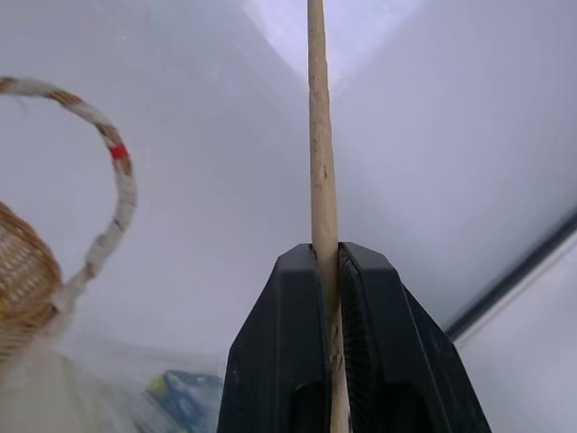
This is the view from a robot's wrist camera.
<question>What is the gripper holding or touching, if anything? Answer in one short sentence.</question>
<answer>The gripper is holding a thin wooden stick.</answer>
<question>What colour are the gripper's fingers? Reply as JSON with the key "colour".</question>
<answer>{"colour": "black"}</answer>
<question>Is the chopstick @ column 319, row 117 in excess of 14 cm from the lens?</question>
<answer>No.</answer>
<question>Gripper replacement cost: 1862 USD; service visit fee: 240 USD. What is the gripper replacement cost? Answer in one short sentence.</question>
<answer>The gripper replacement cost is 1862 USD.</answer>
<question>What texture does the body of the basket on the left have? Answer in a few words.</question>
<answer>A woven, wicker-like texture.</answer>
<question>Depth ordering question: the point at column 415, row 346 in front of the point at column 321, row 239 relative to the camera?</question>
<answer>Yes.</answer>
